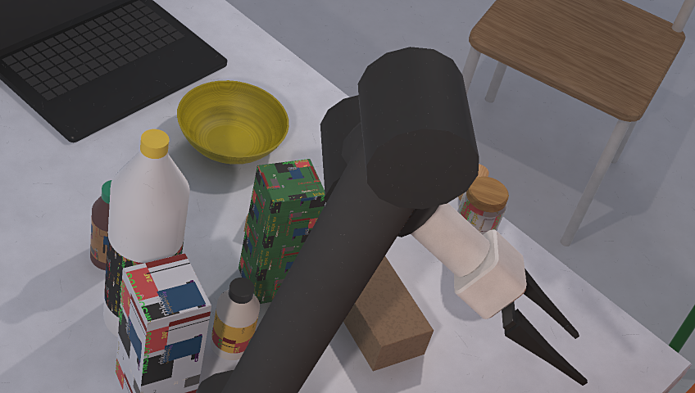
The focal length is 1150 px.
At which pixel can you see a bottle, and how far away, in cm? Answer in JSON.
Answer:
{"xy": [143, 216], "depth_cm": 126.0}

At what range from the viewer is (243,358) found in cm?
115.7

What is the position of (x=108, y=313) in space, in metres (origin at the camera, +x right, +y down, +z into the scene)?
(-0.293, 0.144, 1.412)

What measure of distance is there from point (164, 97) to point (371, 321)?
521 mm

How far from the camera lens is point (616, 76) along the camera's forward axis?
8.735 ft

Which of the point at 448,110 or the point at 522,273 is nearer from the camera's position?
the point at 448,110

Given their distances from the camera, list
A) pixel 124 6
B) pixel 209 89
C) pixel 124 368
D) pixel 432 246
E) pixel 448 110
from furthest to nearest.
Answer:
pixel 124 6 > pixel 209 89 > pixel 124 368 > pixel 432 246 > pixel 448 110

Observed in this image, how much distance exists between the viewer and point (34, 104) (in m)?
1.664

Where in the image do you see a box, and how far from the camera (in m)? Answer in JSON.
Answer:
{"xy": [161, 327], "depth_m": 1.226}

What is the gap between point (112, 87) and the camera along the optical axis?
171.8 cm

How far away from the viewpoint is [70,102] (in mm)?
1678

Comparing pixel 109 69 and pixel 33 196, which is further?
pixel 109 69

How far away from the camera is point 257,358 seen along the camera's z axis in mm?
1125

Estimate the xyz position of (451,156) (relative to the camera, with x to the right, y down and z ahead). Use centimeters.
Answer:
(8.1, -3.1, 89.5)

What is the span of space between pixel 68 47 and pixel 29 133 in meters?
0.186

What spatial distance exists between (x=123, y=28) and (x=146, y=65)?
9.2 cm

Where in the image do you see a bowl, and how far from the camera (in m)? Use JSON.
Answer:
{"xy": [232, 121], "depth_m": 1.725}

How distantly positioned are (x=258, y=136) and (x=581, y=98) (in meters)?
1.126

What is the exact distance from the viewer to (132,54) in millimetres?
1775

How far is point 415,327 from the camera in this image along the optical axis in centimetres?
145.7
